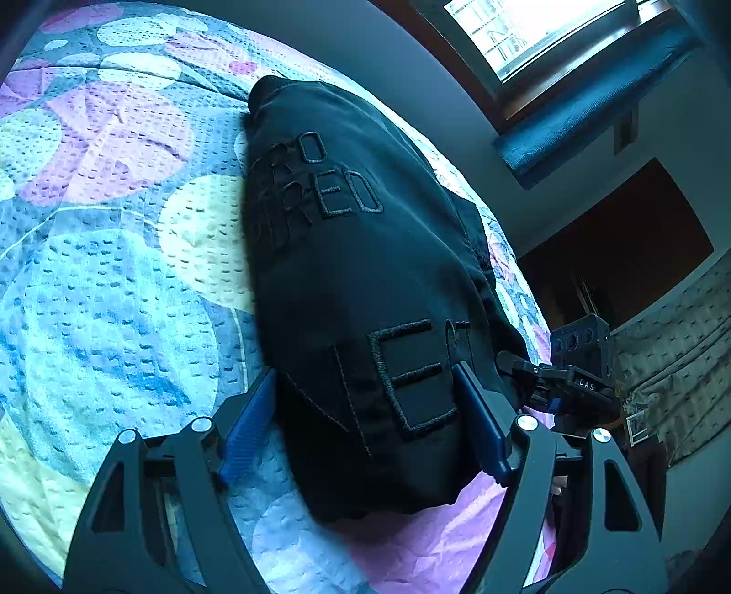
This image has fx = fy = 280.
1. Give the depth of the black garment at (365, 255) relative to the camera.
Measured from the camera, the black garment at (365, 255) is 0.110 meters away.
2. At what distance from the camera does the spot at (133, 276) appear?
The spot at (133, 276) has a depth from the camera of 0.091 meters.
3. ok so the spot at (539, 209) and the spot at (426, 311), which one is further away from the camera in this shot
Of the spot at (539, 209) and the spot at (426, 311), the one with the larger depth is the spot at (539, 209).
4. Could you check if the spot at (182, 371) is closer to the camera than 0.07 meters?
no
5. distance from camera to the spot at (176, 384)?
The image puts the spot at (176, 384) at a depth of 0.087 meters.
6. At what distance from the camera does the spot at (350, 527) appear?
The z-distance from the camera to the spot at (350, 527) is 0.097 meters.
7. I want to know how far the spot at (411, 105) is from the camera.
The spot at (411, 105) sits 0.706 meters from the camera.
